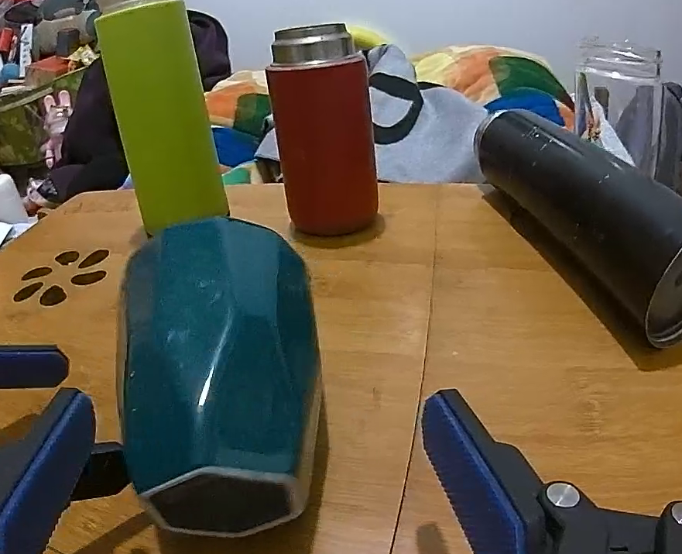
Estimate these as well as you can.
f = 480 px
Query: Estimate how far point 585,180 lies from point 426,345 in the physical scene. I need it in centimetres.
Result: 12.2 centimetres
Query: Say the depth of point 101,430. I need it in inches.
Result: 6.9 inches
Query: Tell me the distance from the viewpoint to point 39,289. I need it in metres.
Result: 0.280 metres
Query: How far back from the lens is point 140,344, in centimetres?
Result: 12.3 centimetres
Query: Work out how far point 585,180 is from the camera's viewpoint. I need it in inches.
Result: 8.9 inches
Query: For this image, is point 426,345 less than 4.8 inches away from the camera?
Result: no
